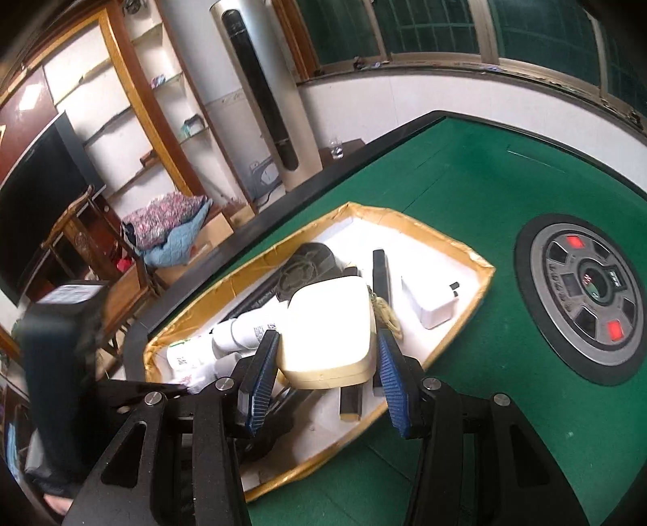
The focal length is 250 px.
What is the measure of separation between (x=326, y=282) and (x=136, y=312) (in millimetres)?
1125

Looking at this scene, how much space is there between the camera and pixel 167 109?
118.2 centimetres

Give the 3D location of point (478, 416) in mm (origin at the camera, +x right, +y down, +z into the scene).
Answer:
(50, 47, 60)

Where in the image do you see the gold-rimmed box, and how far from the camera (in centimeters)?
(445,243), 18.6 centimeters

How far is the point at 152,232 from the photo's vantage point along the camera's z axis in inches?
46.05

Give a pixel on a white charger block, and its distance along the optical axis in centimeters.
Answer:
[435, 302], 16.3 centimeters

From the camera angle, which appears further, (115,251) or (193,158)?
(193,158)

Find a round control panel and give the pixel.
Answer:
(582, 291)

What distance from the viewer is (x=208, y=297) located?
0.234 m

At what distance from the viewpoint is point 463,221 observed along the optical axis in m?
0.255

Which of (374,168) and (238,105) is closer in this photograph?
(374,168)

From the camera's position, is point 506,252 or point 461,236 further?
point 461,236

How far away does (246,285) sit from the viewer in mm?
254

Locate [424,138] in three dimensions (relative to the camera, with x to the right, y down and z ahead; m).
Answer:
(0.206, -0.278, 0.431)

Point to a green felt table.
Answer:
(485, 182)

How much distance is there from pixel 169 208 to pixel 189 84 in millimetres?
861

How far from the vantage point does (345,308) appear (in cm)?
11.6

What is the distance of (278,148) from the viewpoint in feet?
5.219

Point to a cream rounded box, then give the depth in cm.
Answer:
(328,328), 11.1 cm

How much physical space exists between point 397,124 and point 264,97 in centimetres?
86.9

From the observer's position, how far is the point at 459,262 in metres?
0.182

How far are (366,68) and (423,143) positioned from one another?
1.186 meters
